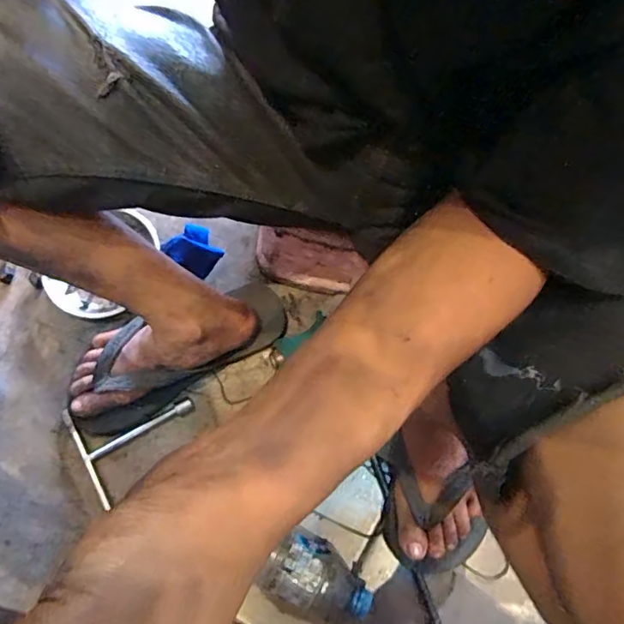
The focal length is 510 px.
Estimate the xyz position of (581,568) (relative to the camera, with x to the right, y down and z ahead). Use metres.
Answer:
(0.125, 0.119, 0.238)

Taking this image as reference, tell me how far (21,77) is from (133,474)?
452mm

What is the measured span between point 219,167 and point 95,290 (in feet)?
0.596

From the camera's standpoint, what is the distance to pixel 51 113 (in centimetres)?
34.3

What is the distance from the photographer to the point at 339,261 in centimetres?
57.7

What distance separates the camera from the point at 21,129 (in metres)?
0.338

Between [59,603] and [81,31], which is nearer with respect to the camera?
[59,603]

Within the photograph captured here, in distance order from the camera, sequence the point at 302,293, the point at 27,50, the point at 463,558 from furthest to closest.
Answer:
the point at 302,293, the point at 463,558, the point at 27,50

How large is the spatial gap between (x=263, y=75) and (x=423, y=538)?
0.482 meters

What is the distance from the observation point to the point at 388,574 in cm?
59.1

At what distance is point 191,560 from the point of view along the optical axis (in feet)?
0.524

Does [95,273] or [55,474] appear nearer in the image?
[95,273]

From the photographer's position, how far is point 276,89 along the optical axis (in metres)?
0.366

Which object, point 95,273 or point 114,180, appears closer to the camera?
point 114,180

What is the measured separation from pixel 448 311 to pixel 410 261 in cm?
3.8

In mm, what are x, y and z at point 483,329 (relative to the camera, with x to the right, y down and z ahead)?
(88, 9, 265)

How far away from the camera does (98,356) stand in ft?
2.052

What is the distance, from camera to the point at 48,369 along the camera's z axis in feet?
2.161

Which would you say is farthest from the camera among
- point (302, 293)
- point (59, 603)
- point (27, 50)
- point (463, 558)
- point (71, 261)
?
point (302, 293)

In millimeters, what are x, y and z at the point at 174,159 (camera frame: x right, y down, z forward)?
(-106, -118, 396)

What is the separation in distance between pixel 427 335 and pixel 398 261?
5.3cm

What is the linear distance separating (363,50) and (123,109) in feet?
0.566

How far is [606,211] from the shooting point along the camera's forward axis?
0.930ft
